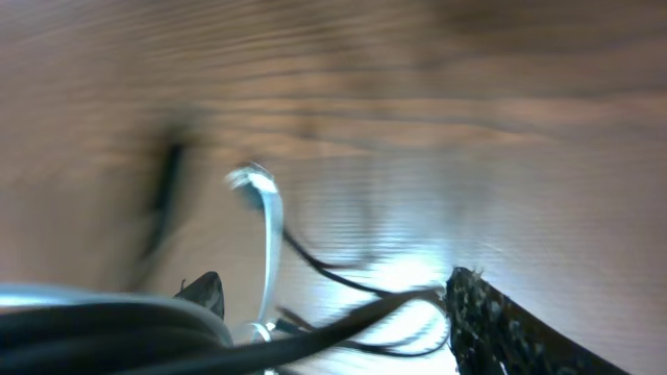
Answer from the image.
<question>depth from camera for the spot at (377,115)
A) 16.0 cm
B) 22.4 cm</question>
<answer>B) 22.4 cm</answer>
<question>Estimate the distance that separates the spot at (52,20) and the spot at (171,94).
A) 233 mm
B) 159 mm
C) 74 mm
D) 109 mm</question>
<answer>B) 159 mm</answer>
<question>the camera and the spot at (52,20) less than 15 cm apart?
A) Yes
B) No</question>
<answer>B) No</answer>
